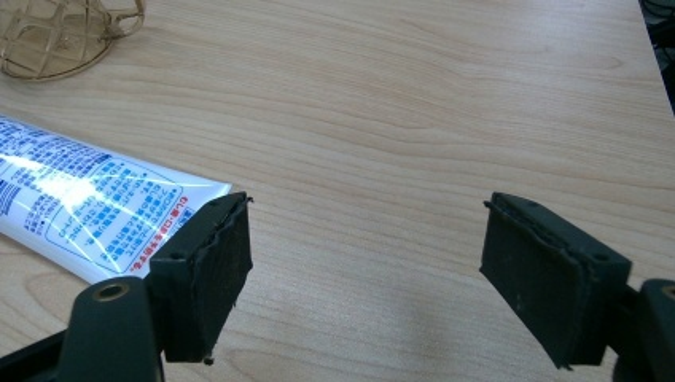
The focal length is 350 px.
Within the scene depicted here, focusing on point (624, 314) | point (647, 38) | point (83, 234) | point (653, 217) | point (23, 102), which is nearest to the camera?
point (624, 314)

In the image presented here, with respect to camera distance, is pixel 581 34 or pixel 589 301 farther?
pixel 581 34

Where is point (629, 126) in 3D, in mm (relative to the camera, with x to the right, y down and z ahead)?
(156, -34, 183)

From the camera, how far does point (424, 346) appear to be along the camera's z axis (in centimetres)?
12.4

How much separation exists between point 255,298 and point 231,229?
0.059 m

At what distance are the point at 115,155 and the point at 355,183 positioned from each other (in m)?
0.105

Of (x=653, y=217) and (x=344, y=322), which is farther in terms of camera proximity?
(x=653, y=217)

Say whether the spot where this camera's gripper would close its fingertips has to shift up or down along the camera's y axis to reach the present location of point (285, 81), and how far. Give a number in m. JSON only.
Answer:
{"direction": "up", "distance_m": 0.070}

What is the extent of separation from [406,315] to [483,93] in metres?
0.135

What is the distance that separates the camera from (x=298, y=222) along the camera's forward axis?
0.152 metres

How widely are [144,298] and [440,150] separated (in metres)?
0.147

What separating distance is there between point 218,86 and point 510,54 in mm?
180

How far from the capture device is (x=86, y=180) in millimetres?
135

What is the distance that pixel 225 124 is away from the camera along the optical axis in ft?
0.601

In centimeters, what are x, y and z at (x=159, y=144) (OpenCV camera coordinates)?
(-9.0, -2.4, 17.6)

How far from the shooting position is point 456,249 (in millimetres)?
145

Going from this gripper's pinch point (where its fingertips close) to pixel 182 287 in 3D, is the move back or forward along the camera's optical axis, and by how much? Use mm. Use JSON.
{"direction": "back", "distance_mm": 48}

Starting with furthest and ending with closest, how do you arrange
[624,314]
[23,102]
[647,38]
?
[647,38]
[23,102]
[624,314]

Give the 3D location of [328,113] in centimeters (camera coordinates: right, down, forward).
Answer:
(-0.4, -4.2, 18.7)

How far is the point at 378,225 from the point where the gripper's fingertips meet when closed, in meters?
0.040

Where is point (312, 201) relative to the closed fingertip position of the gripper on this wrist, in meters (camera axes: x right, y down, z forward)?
(-0.020, -0.002, 0.045)

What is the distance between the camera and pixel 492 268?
9.4 cm

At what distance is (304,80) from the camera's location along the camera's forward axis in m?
0.203

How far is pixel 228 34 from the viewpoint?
0.746 feet

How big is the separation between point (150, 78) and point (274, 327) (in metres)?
0.164

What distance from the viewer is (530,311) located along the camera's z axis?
0.078m

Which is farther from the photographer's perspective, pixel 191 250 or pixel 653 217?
pixel 653 217
